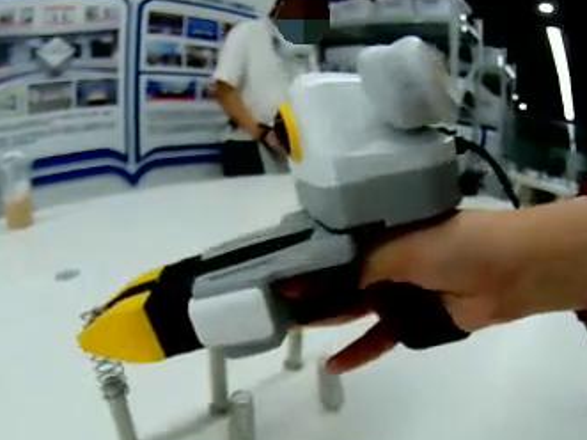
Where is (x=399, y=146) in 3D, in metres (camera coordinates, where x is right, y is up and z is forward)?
(0.040, 0.029, 0.136)

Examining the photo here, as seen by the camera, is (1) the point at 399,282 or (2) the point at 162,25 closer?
(1) the point at 399,282

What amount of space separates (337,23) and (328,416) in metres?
2.888

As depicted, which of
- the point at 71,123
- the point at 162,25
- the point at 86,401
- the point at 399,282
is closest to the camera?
the point at 399,282

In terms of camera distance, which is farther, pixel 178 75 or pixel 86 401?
pixel 178 75

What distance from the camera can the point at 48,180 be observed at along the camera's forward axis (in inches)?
72.46

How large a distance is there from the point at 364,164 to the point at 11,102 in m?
2.196

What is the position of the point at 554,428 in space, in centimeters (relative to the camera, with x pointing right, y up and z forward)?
(21.2, -14.7, 20.9)

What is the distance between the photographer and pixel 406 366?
0.295 metres

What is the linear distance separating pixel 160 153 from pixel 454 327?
8.048 ft

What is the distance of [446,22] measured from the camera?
2030mm

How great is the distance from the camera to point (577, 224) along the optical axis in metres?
0.134

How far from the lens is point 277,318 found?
136 mm

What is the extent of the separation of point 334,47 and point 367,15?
76.5 centimetres

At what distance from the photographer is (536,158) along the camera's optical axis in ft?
16.275

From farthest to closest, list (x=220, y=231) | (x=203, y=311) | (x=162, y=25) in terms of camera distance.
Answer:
(x=162, y=25), (x=220, y=231), (x=203, y=311)

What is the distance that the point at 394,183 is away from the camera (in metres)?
0.136

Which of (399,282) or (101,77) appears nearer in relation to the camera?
(399,282)

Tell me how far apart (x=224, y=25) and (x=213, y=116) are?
2.337 ft

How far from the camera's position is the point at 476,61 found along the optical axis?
265.9 centimetres

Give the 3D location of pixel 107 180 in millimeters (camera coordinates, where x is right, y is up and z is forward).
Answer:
(-1136, 290, 2133)

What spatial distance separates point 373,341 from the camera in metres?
0.185

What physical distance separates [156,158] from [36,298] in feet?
7.013
